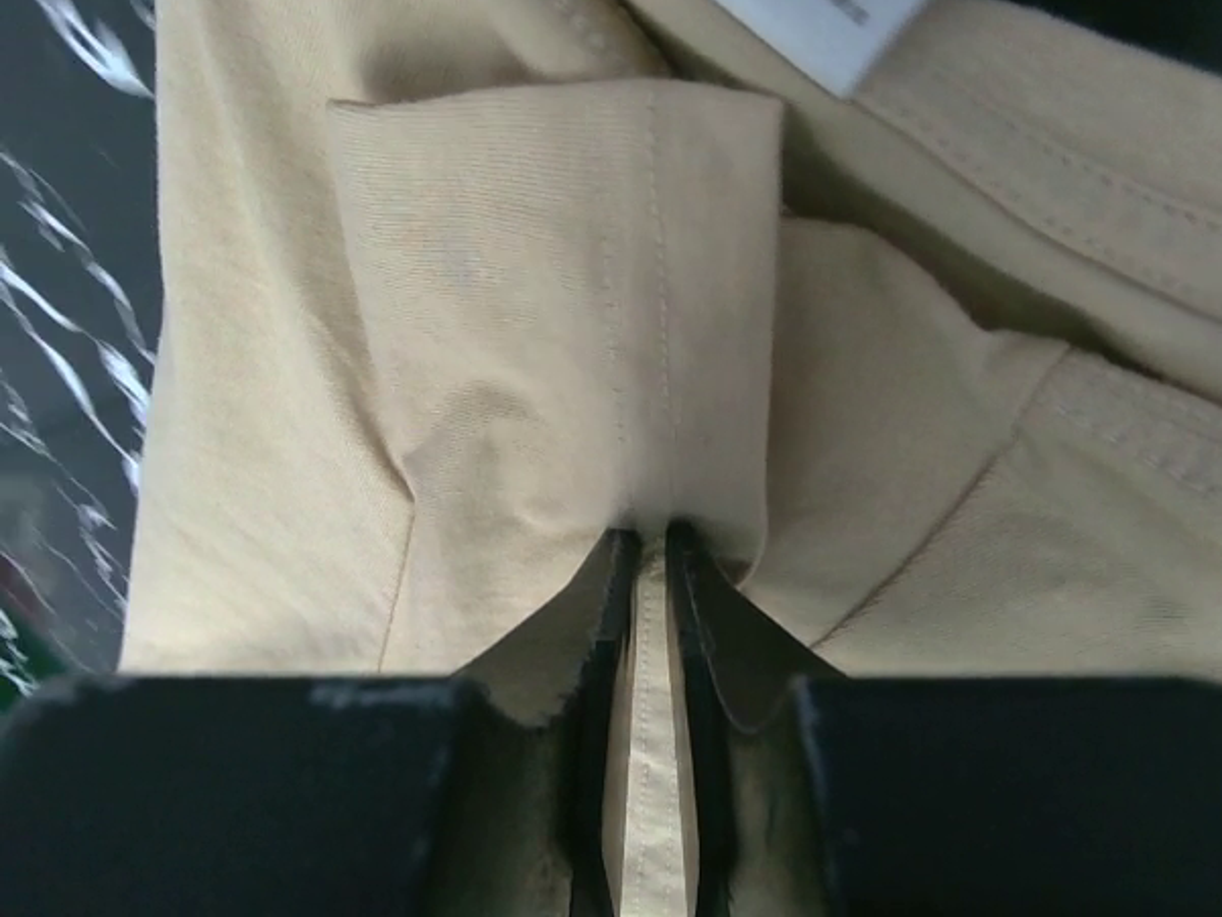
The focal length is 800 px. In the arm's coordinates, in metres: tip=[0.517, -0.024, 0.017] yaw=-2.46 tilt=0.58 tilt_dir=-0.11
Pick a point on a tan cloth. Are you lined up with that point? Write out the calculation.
Tan cloth: pixel (499, 301)
Spot straight below the gripper: (649, 541)
Gap right in the image: about -0.029 m
Gap up in the image: about 0.043 m
Image right, in the arm's axes = (cos(yaw), sin(yaw)) = (cos(-2.46), sin(-2.46)) = (-0.777, -0.630)
Image up, in the arm's axes = (-sin(yaw), cos(yaw)) = (0.630, -0.777)
Move = gap right * image right + gap up * image up = -0.029 * (-0.777, -0.630) + 0.043 * (0.630, -0.777) = (0.050, -0.015) m
Goal = tip + move = (0.517, -0.024) + (0.050, -0.015) = (0.567, -0.039) m
Length of the move = sqrt(0.050^2 + (-0.015)^2) = 0.052 m
Lined up (within 0.02 m)? 0.052 >= 0.02, so no
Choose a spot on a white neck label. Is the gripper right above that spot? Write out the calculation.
White neck label: pixel (828, 3)
Spot straight below the gripper: (649, 541)
Gap right in the image: about 0.026 m
Gap up in the image: about 0.089 m
Image right, in the arm's axes = (cos(yaw), sin(yaw)) = (cos(-2.46), sin(-2.46)) = (-0.777, -0.630)
Image up, in the arm's axes = (-sin(yaw), cos(yaw)) = (0.630, -0.777)
Move = gap right * image right + gap up * image up = 0.026 * (-0.777, -0.630) + 0.089 * (0.630, -0.777) = (0.036, -0.086) m
Goal = tip + move = (0.517, -0.024) + (0.036, -0.086) = (0.553, -0.110) m
Length of the move = sqrt(0.036^2 + (-0.086)^2) = 0.093 m
Lined up (within 0.02 m)? 0.093 >= 0.02, so no
